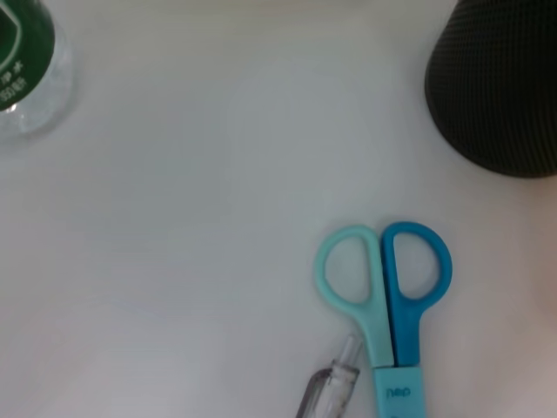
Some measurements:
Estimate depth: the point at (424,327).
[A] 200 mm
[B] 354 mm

A

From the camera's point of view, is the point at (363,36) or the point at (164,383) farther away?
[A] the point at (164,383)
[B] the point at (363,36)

B

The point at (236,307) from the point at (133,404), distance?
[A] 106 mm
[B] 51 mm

B

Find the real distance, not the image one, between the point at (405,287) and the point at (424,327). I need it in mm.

16 mm

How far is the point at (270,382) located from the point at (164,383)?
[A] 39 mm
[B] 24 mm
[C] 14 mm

A

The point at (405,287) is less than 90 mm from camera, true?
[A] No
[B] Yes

A

